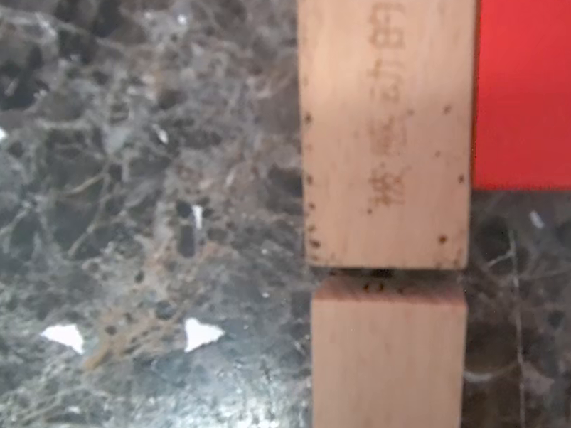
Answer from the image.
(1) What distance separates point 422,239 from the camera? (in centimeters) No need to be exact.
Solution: Maybe 7 cm.
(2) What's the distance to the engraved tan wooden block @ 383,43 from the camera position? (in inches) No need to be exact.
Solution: 3 in, roughly.
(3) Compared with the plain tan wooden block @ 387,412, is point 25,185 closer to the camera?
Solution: no
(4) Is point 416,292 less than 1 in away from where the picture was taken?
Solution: no
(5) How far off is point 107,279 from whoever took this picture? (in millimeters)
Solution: Somewhere near 100 mm.
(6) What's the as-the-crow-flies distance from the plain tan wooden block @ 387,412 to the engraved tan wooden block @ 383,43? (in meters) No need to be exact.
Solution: roughly 0.05 m
